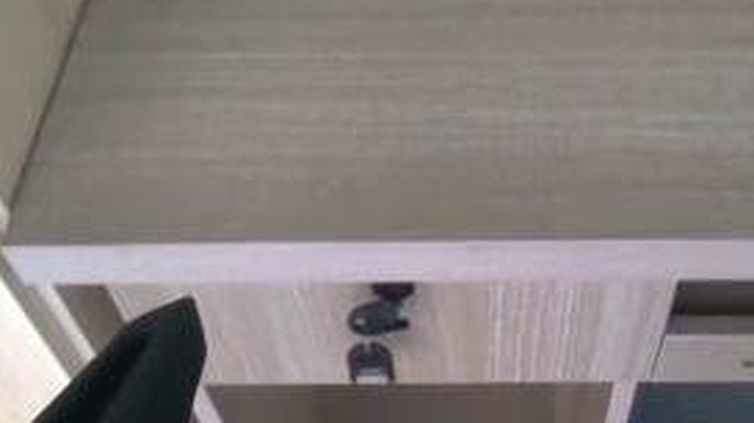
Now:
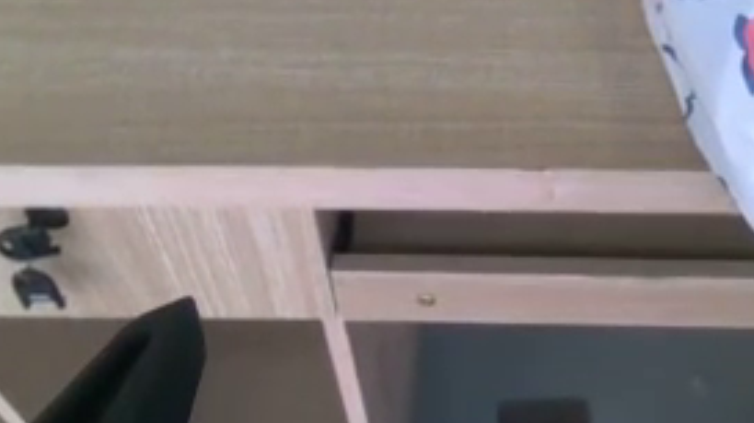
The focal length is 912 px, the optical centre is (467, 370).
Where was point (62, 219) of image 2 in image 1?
[406, 292]
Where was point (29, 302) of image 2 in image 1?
[357, 375]
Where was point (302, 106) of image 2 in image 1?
[684, 172]
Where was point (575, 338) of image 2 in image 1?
hidden
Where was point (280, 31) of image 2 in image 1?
[632, 88]
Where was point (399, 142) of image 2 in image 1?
out of view
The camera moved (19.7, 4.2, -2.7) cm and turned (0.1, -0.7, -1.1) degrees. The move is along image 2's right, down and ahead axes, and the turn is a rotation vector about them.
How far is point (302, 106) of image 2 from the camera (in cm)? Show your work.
Same point in image 1: (684, 172)
Lens distortion: small
Without the rotation = (684, 172) rotated by (-0.1, 0.7, 1.1) degrees = (699, 177)
Shift in x = 699 − 302 = 397 px
Pixels from centre = 699 − 467 = 232 px
Depth = (focal length × move right − pixels from centre × move ahead) / shift = (912 × 19.7 − 232 × (-2.7)) / 397 = (17966.4 − (-626.4)) / 397 = 18592.8 / 397 = 46.8 cm
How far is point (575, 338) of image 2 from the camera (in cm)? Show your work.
Same point in image 1: hidden, so can't triangulate
Depth ≈ 123.5 cm
